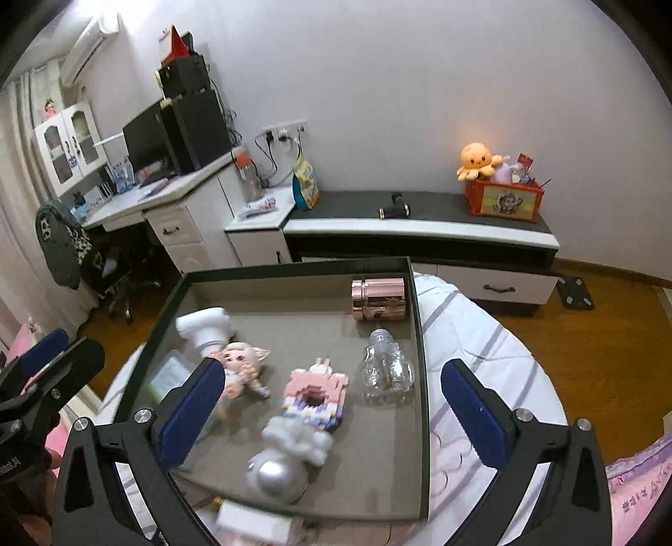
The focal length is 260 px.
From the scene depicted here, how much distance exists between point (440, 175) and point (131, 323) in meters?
2.119

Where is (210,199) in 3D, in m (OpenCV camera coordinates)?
(-0.537, -0.396, 1.022)

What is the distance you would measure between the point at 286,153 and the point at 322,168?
0.204m

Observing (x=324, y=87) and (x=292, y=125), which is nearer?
(x=324, y=87)

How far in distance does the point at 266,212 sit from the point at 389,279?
101.3 cm

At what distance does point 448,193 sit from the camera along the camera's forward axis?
1.098 m

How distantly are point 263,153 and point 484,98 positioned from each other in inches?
43.79

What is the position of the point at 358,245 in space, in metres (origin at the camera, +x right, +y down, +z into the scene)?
(0.109, -0.172, 1.035)

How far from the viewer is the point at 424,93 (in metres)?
0.813

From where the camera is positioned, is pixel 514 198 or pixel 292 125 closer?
pixel 514 198

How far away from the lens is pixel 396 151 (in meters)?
1.048

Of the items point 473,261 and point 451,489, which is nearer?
point 451,489

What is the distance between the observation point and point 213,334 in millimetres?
247

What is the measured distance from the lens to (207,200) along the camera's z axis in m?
1.003

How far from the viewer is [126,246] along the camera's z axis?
1.357 metres

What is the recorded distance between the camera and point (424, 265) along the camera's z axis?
995mm

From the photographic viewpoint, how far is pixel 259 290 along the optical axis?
30.7cm
